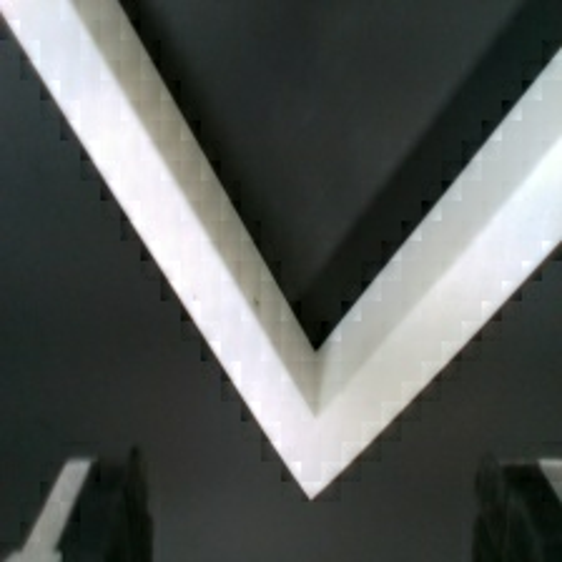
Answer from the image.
Q: The spot at (455, 477) is how far from the camera?
A: 20.9 cm
Q: Give the depth of the spot at (334, 360) relative to the camera.
A: 17.9 cm
Q: Can you measure the spot at (204, 395) to the spot at (385, 257)?
A: 10.0 cm
Q: What's the distance to the spot at (204, 395) from the camera position?
A: 20.6 cm
Q: does the spot at (395, 71) sit further than 21 cm away from the lens
(yes/no)
A: no
